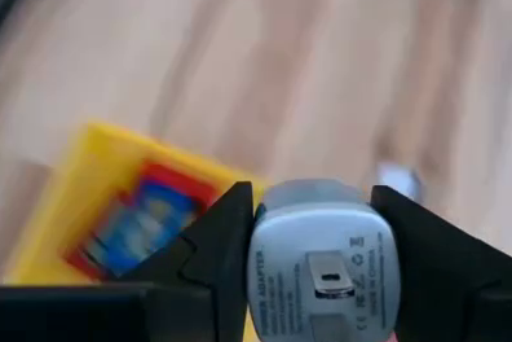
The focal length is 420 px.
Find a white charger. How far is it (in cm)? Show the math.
Location: (323, 268)
Endpoints: (247, 270), (398, 270)
Size in the image = 398 − 247 = 151 px
Actual size ≈ 3.0 cm
Depth = focal length × actual size / size in the image = 420 × 3.0 / 151 = 8.3 cm
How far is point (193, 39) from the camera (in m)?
0.364
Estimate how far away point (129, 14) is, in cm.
35.6
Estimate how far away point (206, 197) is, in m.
0.303
